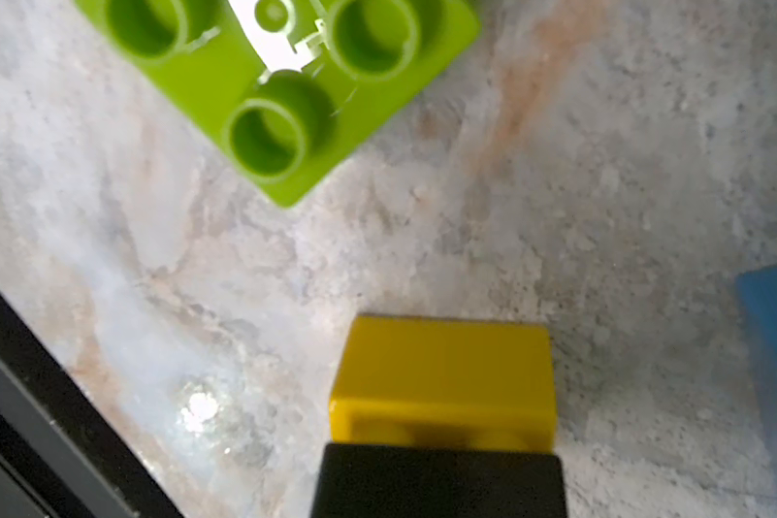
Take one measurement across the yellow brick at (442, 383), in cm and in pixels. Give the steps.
Physical size ~ 3.1 cm
Edge pixels: (336, 378), (555, 390)
Size in the image = sqrt((555 - 336)**2 + (390 - 378)**2) = 219 px
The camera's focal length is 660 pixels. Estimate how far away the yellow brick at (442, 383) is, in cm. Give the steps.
Distance = focal length * physical size / size in the image = 660 * 3.1 / 219 = 9.3 cm
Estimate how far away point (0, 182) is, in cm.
9.9
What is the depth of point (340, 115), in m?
0.070
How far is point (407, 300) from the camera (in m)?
0.104
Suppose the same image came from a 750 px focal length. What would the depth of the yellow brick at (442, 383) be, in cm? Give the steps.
Distance = focal length * physical size / size in the image = 750 * 3.1 / 219 = 10.6 cm
